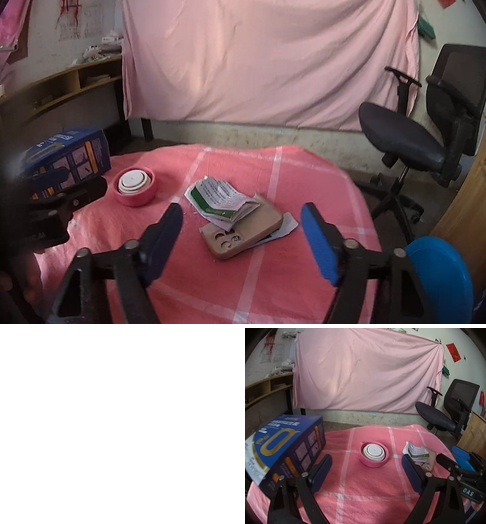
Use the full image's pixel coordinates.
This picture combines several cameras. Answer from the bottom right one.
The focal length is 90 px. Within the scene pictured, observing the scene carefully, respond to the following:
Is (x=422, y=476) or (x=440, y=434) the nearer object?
(x=422, y=476)

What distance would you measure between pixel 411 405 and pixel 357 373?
743 mm

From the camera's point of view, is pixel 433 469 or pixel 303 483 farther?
pixel 433 469

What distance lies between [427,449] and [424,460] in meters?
0.05

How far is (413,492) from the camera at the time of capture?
4.61 inches

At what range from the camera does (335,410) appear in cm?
114.3

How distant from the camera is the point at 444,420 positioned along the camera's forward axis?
50.8cm

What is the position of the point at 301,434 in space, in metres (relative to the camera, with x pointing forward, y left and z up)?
(0.115, 0.097, -0.008)

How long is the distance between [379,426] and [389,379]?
864mm

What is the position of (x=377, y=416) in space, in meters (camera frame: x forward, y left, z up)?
(1.186, -0.152, 0.179)

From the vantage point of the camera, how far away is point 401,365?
2.620 feet

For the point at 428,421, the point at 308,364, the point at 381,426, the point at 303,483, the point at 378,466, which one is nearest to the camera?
the point at 303,483

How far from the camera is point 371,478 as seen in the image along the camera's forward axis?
14.0 centimetres

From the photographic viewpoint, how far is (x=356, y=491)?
11.8 cm

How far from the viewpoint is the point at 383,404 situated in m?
1.05

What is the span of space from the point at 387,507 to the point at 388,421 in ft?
3.91

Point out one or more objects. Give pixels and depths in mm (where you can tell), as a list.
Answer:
- paper [416, 453]: 198 mm
- big blue box [282, 447]
- white lid [374, 456]: 164 mm

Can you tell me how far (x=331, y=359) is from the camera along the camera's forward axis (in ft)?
2.48
